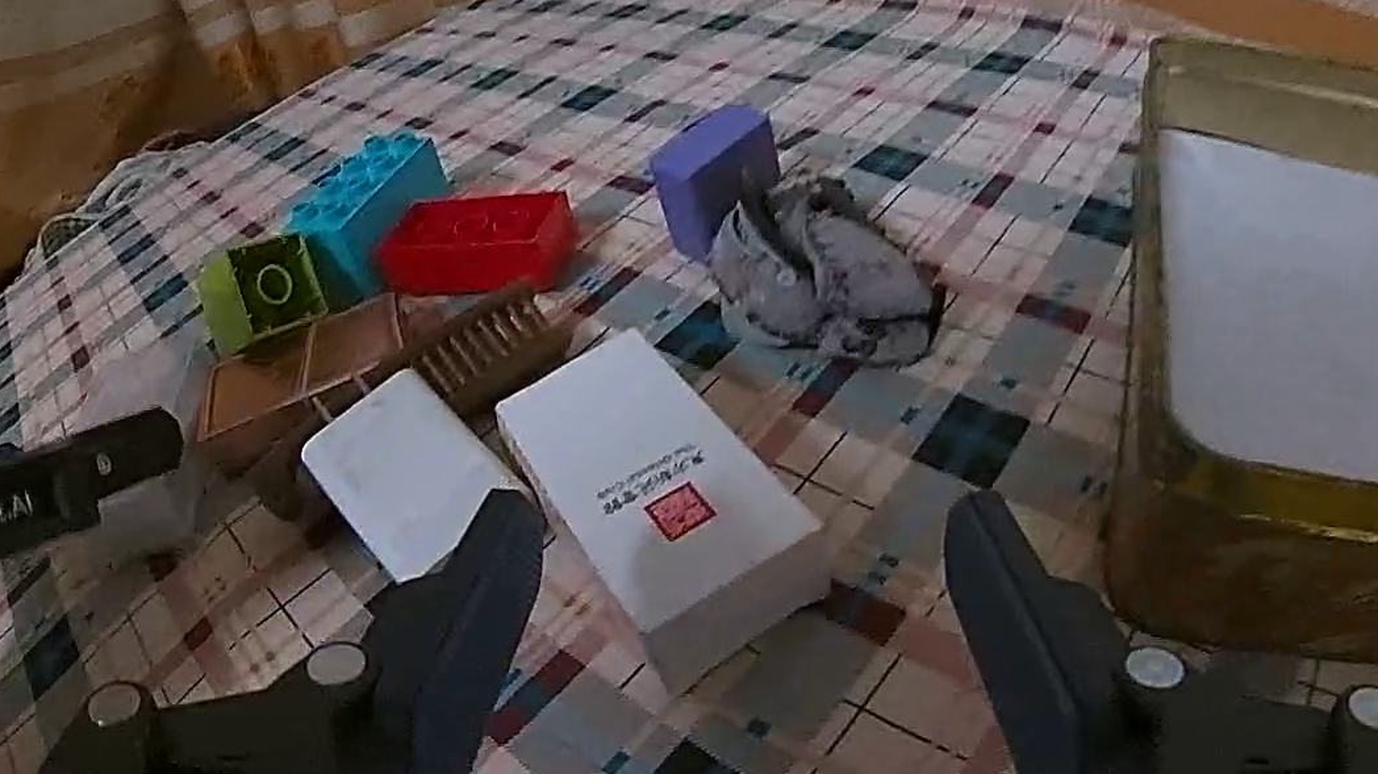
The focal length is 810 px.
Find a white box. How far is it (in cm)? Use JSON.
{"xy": [704, 549], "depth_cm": 14.6}
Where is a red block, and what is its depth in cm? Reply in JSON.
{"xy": [449, 241], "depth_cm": 26.6}
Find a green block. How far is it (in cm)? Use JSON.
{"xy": [258, 288], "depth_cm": 22.8}
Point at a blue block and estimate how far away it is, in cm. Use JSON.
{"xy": [353, 205], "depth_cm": 25.6}
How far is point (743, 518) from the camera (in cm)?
15.1
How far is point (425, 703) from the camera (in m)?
0.07
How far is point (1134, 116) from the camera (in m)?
0.30
